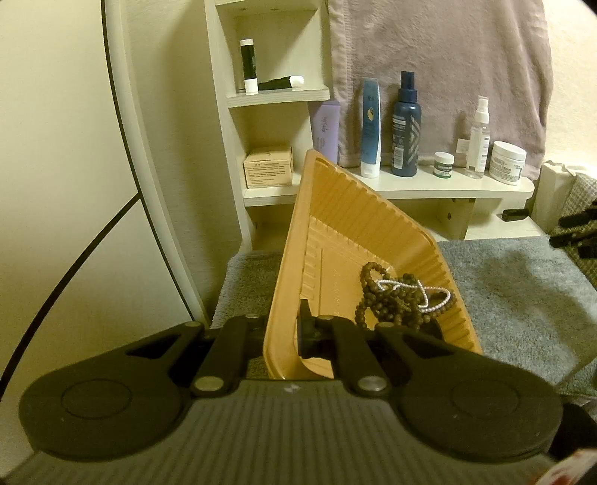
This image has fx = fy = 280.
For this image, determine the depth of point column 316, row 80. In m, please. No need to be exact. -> 0.35 m, roughly.
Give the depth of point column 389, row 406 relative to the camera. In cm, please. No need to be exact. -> The depth is 5 cm.
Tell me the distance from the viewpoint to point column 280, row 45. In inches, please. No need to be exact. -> I'd say 12 in.
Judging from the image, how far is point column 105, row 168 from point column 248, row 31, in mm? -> Roughly 275 mm in a straight line.
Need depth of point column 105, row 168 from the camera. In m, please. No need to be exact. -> That's 0.30 m.
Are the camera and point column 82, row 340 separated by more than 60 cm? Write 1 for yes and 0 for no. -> 0
